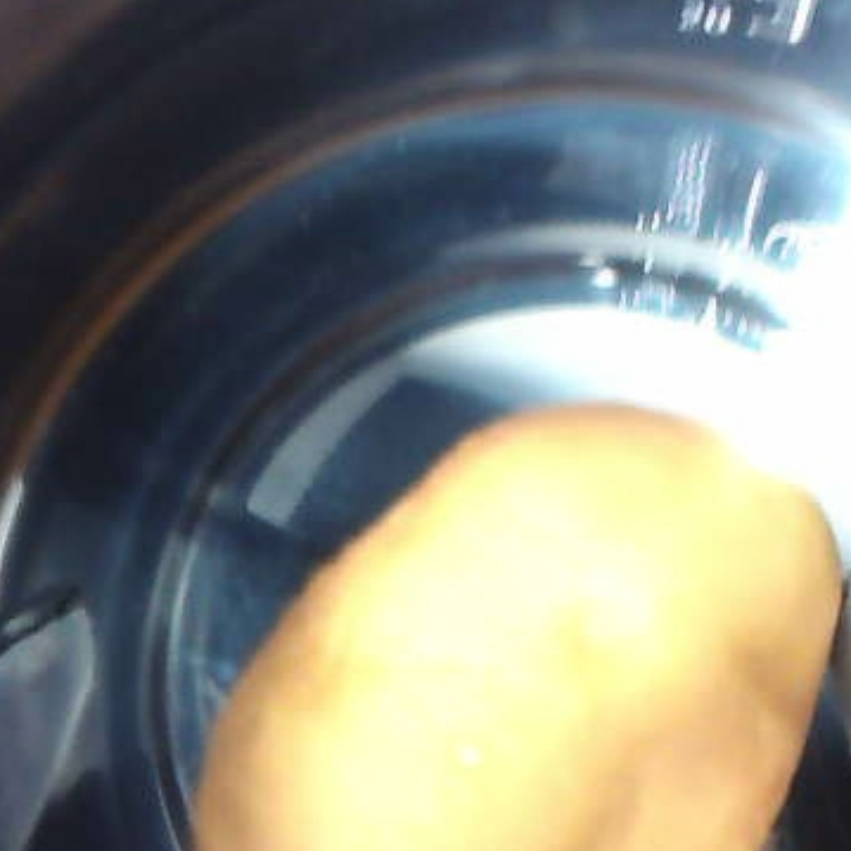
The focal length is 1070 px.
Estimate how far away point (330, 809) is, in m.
0.10
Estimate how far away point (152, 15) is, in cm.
13.0
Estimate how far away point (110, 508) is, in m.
0.17
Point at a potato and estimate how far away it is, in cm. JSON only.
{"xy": [517, 679], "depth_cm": 10.0}
